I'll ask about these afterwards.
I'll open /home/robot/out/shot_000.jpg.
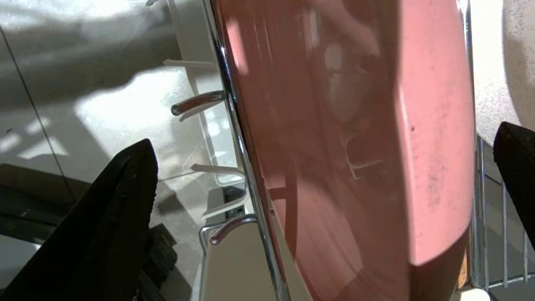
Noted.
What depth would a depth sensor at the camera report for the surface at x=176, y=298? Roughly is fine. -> About 80 cm
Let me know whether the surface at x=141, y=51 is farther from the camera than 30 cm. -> Yes
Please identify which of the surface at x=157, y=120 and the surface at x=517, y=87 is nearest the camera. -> The surface at x=517, y=87
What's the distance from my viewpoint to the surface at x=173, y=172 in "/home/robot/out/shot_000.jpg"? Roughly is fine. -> About 77 cm
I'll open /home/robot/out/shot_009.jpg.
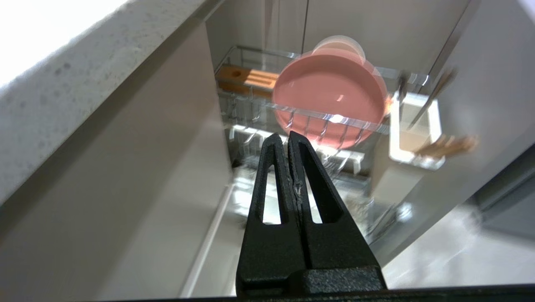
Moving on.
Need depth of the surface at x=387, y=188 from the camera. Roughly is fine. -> About 54 cm
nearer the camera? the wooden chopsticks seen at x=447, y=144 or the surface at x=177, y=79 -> The surface at x=177, y=79
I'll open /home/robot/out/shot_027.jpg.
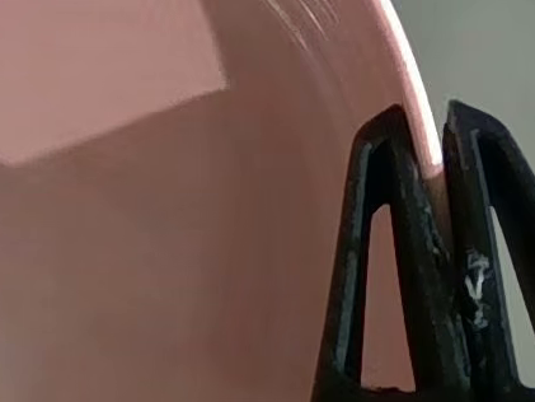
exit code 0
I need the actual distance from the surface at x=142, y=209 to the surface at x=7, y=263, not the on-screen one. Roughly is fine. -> About 4 cm
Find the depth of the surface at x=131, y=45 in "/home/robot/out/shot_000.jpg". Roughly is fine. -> About 71 cm
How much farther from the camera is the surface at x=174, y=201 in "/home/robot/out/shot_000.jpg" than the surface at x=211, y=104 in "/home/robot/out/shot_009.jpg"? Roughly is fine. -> 39 cm
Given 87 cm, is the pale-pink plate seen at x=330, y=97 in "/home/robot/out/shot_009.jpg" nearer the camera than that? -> Yes
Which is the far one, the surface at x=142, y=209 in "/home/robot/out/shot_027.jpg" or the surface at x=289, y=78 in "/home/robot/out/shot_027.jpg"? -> The surface at x=142, y=209 in "/home/robot/out/shot_027.jpg"
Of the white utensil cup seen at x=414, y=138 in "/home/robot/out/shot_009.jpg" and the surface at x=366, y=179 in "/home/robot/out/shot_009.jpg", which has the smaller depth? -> The white utensil cup seen at x=414, y=138 in "/home/robot/out/shot_009.jpg"
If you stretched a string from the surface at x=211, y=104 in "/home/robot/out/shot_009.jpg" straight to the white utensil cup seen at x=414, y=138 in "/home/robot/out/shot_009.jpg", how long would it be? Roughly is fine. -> About 35 cm
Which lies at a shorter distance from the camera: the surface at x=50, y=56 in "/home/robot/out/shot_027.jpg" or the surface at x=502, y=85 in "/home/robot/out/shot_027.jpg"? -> The surface at x=50, y=56 in "/home/robot/out/shot_027.jpg"
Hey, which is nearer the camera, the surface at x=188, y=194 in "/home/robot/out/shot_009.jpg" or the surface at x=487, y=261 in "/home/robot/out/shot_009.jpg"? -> The surface at x=188, y=194 in "/home/robot/out/shot_009.jpg"
